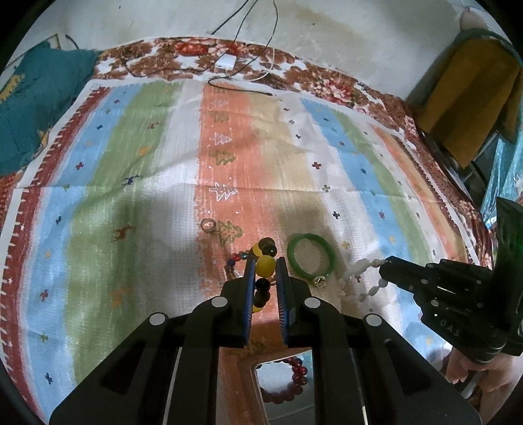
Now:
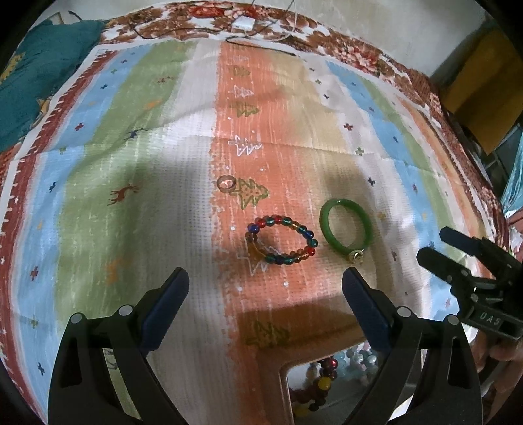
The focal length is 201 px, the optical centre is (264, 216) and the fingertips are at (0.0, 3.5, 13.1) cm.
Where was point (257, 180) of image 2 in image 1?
[233, 221]
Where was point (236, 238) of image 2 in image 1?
[217, 270]
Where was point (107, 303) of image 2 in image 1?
[114, 321]
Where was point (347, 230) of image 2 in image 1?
[312, 260]
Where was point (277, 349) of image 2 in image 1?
[252, 356]
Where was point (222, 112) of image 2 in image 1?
[204, 161]
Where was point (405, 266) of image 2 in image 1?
[370, 286]
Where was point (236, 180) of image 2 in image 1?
[216, 222]
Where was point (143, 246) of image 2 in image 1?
[142, 276]
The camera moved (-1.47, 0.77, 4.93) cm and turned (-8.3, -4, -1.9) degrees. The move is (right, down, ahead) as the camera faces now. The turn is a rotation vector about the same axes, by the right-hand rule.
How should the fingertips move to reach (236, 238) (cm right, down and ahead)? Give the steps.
Match in image 1: (217, 270)
Lens distortion: small
Corrected for the turn = (217, 270) rotated by (8.3, 4, 1.9) degrees = (231, 238)
Shift in x = 231 - 236 = -5 px, too small to triangulate
Estimated depth ≈ 19.1 cm
Right of the camera ≈ -2.8 cm
Down from the camera ≈ 2.2 cm
From the fingertips = (right, down, depth) - fingertips = (-2.8, 2.2, 19.1) - (0.0, 3.5, 13.1) = (-2.8, -1.3, 6.0) cm
Would the fingertips close on that exact spot? no
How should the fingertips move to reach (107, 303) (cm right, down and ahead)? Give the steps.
Match in image 1: (114, 321)
Lens distortion: too large to triangulate
Estimated depth ≈ 12.7 cm
Right of the camera ≈ -14.2 cm
Down from the camera ≈ 7.9 cm
From the fingertips = (right, down, depth) - fingertips = (-14.2, 7.9, 12.7) - (0.0, 3.5, 13.1) = (-14.2, 4.4, -0.4) cm
Would the fingertips close on that exact spot? no
